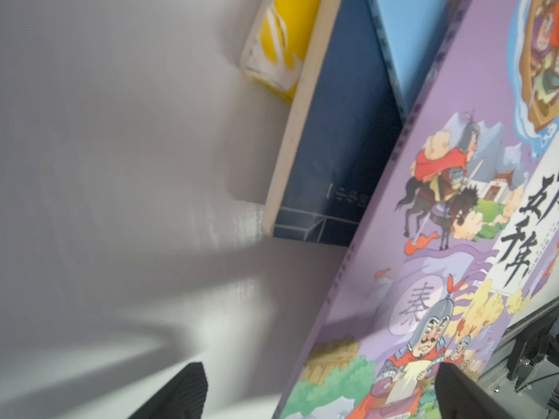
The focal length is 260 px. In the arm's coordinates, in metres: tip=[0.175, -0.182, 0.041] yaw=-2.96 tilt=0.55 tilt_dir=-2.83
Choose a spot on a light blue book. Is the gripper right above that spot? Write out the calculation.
Light blue book: at (410, 22)
Spot straight below the gripper: (312, 366)
Error right in the image ≈ 0.033 m
Error up in the image ≈ 0.105 m
Image right, in the arm's axes = (cos(yaw), sin(yaw)) = (cos(-2.96), sin(-2.96)) = (-0.984, -0.181)
Image up, in the arm's axes = (-sin(yaw), cos(yaw)) = (0.181, -0.984)
Move = error right × image right + error up × image up = 0.033 × (-0.984, -0.181) + 0.105 × (0.181, -0.984) = (-0.013, -0.109) m
New position = tip + move = (0.175, -0.182) + (-0.013, -0.109) = (0.162, -0.291) m
Length of the move = √((-0.013)² + (-0.109)²) = 0.110 m
Lined up (within 0.02 m)? 0.110 ≥ 0.02, so no
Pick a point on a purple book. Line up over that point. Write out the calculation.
Purple book: at (518, 123)
Spot straight below the gripper: (312, 366)
Error right in the image ≈ 0.091 m
Error up in the image ≈ 0.078 m
Image right, in the arm's axes = (cos(yaw), sin(yaw)) = (cos(-2.96), sin(-2.96)) = (-0.984, -0.181)
Image up, in the arm's axes = (-sin(yaw), cos(yaw)) = (0.181, -0.984)
Move = error right × image right + error up × image up = 0.091 × (-0.984, -0.181) + 0.078 × (0.181, -0.984) = (-0.075, -0.093) m
New position = tip + move = (0.175, -0.182) + (-0.075, -0.093) = (0.100, -0.275) m
Length of the move = √((-0.075)² + (-0.093)²) = 0.119 m
Already lined up (within 0.02 m)? 0.119 ≥ 0.02, so no
